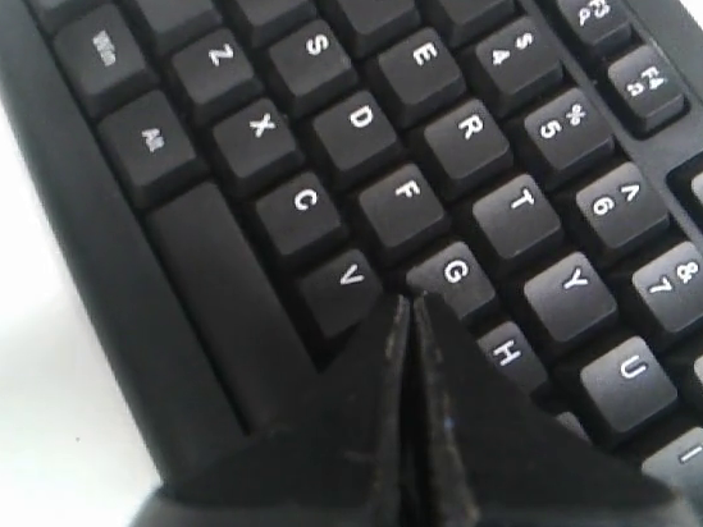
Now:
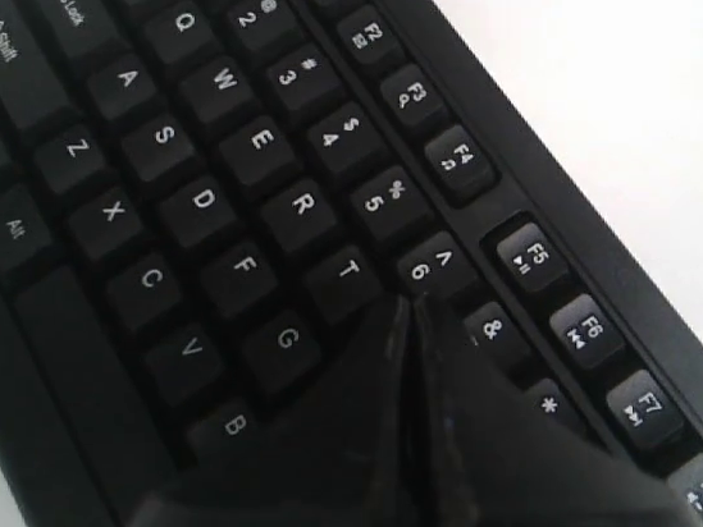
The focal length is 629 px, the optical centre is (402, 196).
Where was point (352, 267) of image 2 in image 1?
[526, 199]
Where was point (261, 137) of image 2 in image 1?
[424, 52]
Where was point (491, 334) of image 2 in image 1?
[685, 277]
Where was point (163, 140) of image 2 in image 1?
[315, 50]
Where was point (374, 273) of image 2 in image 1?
[550, 206]
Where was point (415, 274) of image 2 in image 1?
[597, 208]
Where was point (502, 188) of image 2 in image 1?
[692, 119]
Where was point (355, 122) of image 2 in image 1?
[529, 38]
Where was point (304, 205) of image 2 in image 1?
[471, 128]
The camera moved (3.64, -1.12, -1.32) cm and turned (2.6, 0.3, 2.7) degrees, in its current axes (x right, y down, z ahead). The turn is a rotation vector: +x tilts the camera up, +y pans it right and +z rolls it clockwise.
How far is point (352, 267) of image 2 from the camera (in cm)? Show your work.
In image 1: (526, 199)
Lens distortion: small
Corrected for the turn = (526, 199) rotated by (-2.6, -0.3, -2.7) degrees = (523, 222)
Shift in x = 523 - 352 = 171 px
Pixels from centre = 523 - 402 = 121 px
Depth = (focal length · move right - pixels from centre · move ahead) / shift = (629 · 3.64 - 121 · (-1.32)) / 171 = (2289.56 - (-159.72)) / 171 = 2449.28 / 171 = 14.3 cm
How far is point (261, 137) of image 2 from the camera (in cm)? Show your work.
In image 1: (424, 52)
Lens distortion: small
Corrected for the turn = (424, 52) rotated by (-2.6, -0.3, -2.7) degrees = (414, 81)
Shift in x = 414 - 261 = 153 px
Pixels from centre = 414 - 402 = 12 px
Depth = (focal length · move right - pixels from centre · move ahead) / shift = (629 · 3.64 - 12 · (-1.32)) / 153 = (2289.56 - (-15.84)) / 153 = 2305.4 / 153 = 15.1 cm
